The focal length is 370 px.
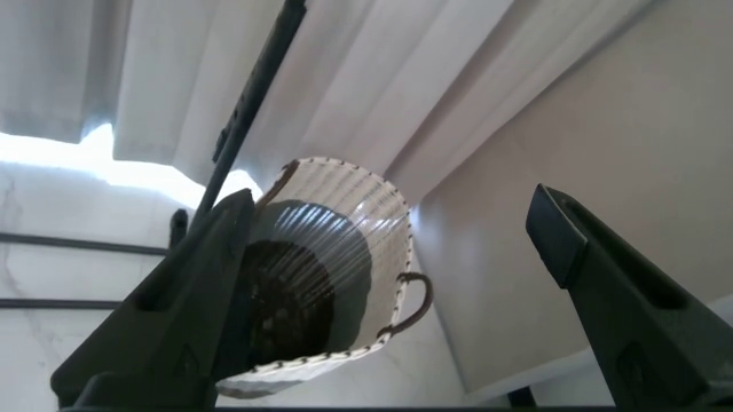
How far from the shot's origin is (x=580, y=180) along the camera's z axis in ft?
3.421

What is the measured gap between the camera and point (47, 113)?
80.3 centimetres

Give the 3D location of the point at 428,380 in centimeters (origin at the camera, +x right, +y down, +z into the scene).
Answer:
(19.8, 53.6, 111.9)

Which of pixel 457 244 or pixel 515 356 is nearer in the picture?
pixel 515 356

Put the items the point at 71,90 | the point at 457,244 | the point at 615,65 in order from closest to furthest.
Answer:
the point at 71,90, the point at 615,65, the point at 457,244

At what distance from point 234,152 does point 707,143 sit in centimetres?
103.8

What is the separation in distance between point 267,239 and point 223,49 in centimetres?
43.0

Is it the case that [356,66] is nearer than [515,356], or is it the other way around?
[356,66]

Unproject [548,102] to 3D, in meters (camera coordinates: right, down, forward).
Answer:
(0.573, -0.316, 1.145)

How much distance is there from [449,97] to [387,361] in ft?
2.530

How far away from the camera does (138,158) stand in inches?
36.60

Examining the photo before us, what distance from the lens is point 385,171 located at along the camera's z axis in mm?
1180

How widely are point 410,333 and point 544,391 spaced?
451mm

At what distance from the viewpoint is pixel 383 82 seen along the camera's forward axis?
904 mm

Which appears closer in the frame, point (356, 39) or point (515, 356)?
point (356, 39)

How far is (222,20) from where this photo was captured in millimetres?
731

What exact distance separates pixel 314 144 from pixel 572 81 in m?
0.794

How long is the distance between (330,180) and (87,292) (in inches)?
22.02

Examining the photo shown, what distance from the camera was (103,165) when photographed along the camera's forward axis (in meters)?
0.918

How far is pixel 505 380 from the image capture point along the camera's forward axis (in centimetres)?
107.7

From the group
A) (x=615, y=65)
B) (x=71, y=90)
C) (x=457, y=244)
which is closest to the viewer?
(x=71, y=90)

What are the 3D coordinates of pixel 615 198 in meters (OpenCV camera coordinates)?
(0.666, -0.015, 0.969)

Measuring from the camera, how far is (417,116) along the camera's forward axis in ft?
3.301
